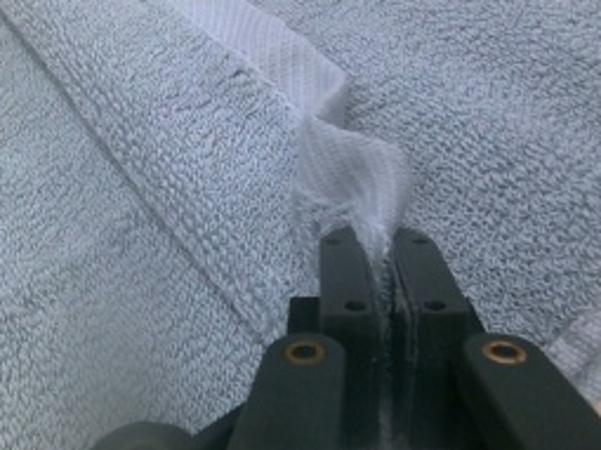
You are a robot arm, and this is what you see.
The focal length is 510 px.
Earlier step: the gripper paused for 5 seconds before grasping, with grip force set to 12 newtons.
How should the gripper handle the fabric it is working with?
Keep a firm hold on the edge and lift slowly so the soft fabric doesn't slip or bunch up.

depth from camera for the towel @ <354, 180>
About 122 millimeters

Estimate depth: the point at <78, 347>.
About 127 millimeters

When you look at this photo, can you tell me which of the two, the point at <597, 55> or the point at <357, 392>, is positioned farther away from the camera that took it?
The point at <597, 55>

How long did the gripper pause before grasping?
5 seconds

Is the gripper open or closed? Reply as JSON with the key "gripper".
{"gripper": "closed"}

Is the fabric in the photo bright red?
No, it's a pale bluish grey.

